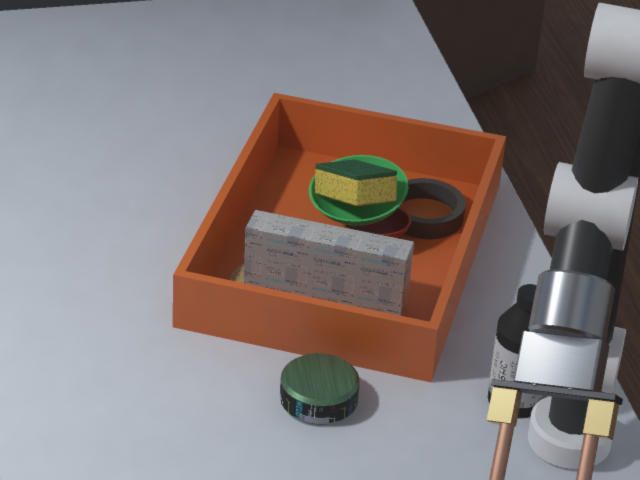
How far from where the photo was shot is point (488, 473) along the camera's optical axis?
2.017 metres

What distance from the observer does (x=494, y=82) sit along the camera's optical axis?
3796mm

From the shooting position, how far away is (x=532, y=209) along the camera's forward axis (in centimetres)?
348.3

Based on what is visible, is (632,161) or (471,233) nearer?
(632,161)

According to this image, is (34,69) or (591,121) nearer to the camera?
(591,121)

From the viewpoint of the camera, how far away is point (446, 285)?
2149 mm

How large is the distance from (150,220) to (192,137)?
19.0 cm

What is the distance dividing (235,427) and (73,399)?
0.586 ft

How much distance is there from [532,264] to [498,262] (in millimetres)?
41

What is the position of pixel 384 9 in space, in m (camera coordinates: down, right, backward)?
(-0.332, 0.093, -2.788)

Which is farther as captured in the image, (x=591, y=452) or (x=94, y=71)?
(x=94, y=71)

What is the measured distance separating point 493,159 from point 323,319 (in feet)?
1.199

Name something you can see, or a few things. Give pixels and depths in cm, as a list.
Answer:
- box (328, 262): 217.6 cm
- can (319, 388): 205.9 cm

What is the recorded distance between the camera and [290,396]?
2.055 metres

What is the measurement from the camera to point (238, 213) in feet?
7.690

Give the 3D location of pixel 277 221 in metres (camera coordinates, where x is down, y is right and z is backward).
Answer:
(-0.021, -0.048, -2.193)

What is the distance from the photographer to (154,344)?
2158 mm

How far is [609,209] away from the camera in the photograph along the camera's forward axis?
1.727 metres
